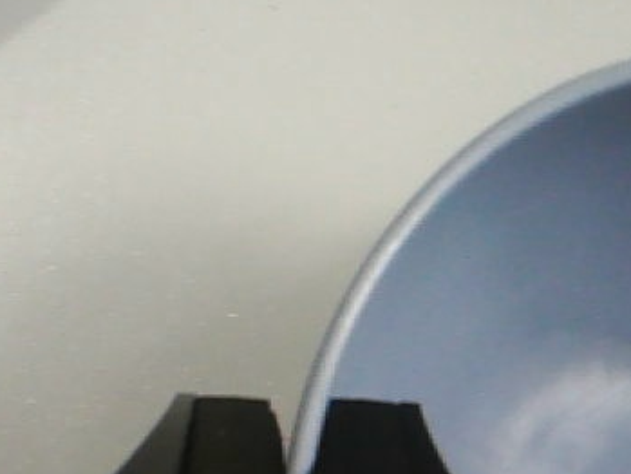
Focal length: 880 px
Between the point at (179, 259) and the point at (548, 473), what's closest to the camera?
Answer: The point at (548, 473)
Which object, the point at (51, 189) or the point at (449, 257), has more distance to the camera?
Answer: The point at (51, 189)
Judge whether the point at (404, 312) lies more than 200mm away from the camera. True or false?
Answer: False
Need depth of the point at (188, 24) from the camera.
Answer: Roughly 315mm
